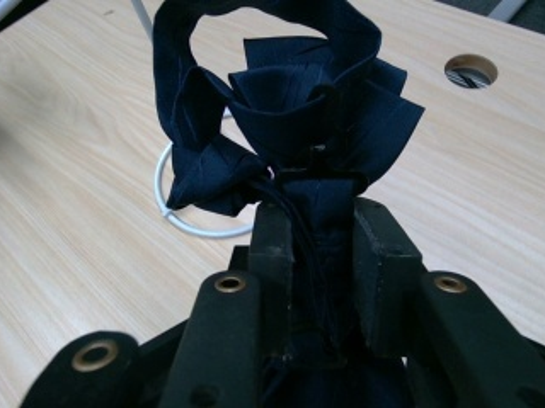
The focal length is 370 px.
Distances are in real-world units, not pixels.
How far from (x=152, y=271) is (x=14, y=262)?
0.13 meters

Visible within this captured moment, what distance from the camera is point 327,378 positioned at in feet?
0.30

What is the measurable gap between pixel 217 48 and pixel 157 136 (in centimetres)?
13.4

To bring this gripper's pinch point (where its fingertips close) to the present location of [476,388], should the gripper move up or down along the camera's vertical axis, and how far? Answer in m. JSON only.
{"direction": "down", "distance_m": 0.018}

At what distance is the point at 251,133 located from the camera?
0.09 metres

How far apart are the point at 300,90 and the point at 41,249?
323 mm

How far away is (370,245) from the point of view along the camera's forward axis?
7.9 centimetres

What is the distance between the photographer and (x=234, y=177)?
9.9cm

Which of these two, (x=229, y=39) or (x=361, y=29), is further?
(x=229, y=39)

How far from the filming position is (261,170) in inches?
3.99

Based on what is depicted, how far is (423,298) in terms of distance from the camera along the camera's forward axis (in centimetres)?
6.9

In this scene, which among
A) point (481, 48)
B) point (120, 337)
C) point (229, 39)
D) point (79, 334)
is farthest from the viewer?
point (229, 39)

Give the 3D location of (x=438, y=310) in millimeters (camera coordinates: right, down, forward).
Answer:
(29, 19, 63)

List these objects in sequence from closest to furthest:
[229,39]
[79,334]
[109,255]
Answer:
[79,334]
[109,255]
[229,39]

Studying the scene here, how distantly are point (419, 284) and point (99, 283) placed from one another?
296mm

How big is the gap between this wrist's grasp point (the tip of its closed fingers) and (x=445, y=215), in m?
0.22

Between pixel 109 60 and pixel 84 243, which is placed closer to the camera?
pixel 84 243

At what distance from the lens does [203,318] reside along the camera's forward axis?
0.06m

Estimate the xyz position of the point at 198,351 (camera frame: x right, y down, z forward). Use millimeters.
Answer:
(-11, 22, 55)

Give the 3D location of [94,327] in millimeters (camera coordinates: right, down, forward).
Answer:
(-138, 96, 291)

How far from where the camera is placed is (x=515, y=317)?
0.25m

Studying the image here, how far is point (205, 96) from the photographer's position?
9.9cm

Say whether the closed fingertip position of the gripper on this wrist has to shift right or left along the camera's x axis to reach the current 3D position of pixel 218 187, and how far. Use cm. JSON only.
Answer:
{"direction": "left", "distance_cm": 2.7}

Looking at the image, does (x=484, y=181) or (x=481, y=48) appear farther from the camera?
(x=481, y=48)

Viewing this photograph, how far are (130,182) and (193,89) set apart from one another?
28.2 centimetres

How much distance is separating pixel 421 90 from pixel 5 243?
41.3 centimetres

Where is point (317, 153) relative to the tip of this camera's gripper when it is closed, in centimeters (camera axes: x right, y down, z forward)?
(-0.1, -1.9, -1.8)
